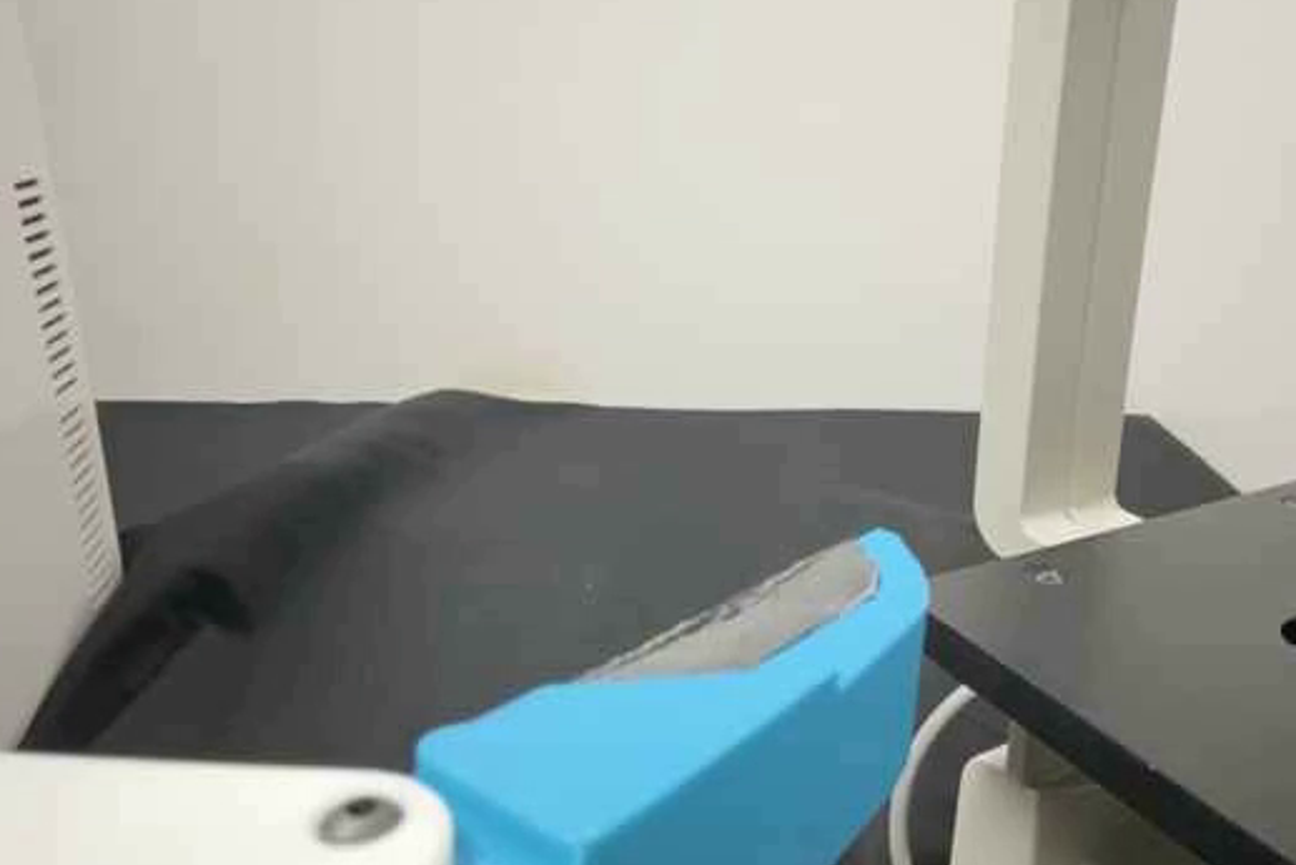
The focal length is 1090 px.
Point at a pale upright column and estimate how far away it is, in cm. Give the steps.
Location: (1074, 174)
Edges: (997, 181), (1152, 195)
Size in the image = √((1152 − 997)² + (195 − 181)²) = 156 px
True size ≈ 4.7 cm
Depth = focal length × true size ÷ size in the image = 1090 × 4.7 ÷ 156 = 32.8 cm
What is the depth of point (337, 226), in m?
0.945
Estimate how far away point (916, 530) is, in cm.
74.1
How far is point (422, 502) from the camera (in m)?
0.790
